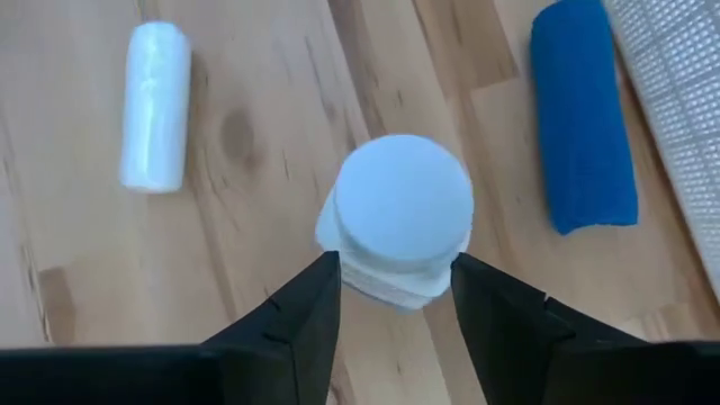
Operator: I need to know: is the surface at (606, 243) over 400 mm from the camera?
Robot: No
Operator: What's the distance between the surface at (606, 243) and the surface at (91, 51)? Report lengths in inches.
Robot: 11.3 in
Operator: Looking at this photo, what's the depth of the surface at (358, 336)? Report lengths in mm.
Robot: 178 mm
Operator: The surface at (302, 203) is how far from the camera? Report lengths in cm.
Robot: 18.4 cm
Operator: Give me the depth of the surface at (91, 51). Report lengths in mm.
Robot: 189 mm
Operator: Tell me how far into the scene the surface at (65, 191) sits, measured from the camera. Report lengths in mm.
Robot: 181 mm
